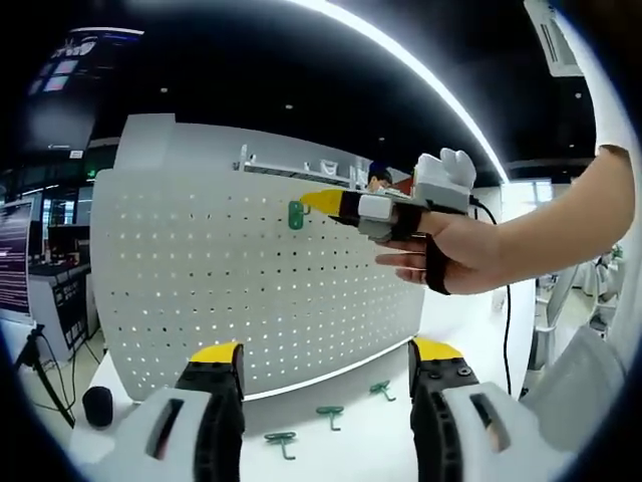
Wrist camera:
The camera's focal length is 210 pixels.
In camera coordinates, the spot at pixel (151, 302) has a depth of 20.8cm.
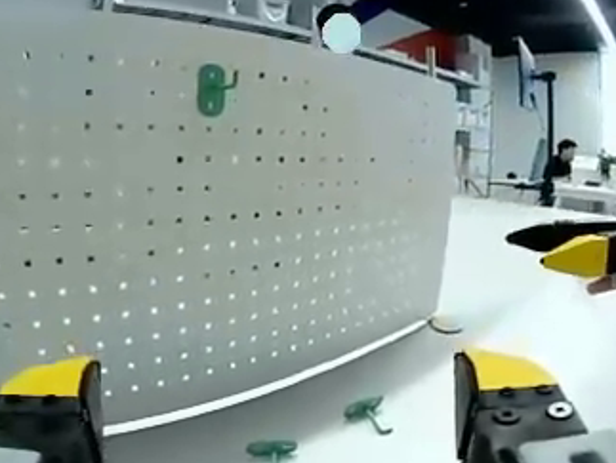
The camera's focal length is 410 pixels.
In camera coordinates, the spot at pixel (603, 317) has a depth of 56.9cm.
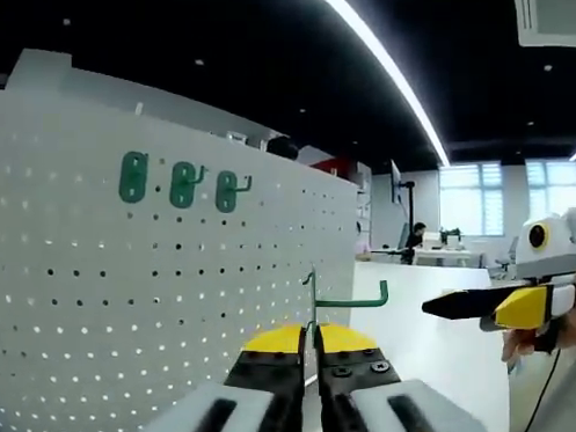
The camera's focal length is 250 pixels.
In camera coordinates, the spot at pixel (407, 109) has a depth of 302.2cm.
